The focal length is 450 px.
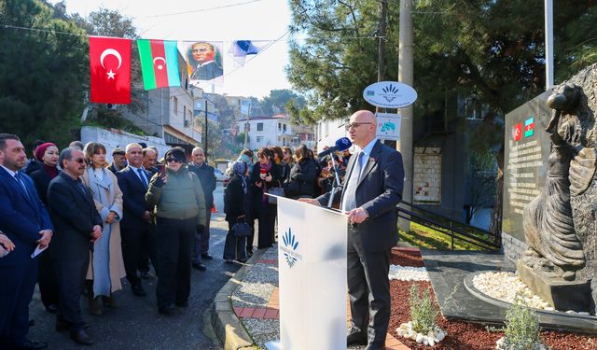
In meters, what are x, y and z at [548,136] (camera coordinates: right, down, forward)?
(2.94, -0.45, 5.25)

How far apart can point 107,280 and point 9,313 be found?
1.31 m

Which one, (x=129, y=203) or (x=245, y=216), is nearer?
(x=129, y=203)

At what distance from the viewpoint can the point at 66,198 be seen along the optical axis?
4.09 meters

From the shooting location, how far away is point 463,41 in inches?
380

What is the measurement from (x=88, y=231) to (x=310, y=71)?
10.1 m

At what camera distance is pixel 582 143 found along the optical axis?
4402 millimetres

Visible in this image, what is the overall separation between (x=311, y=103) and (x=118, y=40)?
6203mm

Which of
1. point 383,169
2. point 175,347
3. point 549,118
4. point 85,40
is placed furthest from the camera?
point 85,40

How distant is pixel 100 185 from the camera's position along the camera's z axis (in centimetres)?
508

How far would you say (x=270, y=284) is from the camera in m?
5.54

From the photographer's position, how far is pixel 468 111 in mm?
12953

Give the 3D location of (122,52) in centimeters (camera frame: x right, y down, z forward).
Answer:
(-396, -275, 1005)

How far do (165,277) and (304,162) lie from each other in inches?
140

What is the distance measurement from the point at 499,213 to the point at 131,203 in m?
9.84

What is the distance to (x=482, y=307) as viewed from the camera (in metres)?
4.44

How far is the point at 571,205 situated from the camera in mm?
4508

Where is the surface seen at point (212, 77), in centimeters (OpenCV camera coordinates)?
(-211, -239, 1091)

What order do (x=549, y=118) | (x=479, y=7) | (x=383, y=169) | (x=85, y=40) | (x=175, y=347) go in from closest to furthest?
(x=383, y=169), (x=175, y=347), (x=549, y=118), (x=479, y=7), (x=85, y=40)

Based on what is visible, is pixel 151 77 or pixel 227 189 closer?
pixel 227 189

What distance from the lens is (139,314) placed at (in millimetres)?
4898

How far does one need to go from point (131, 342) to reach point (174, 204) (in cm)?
141

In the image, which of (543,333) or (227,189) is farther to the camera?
(227,189)
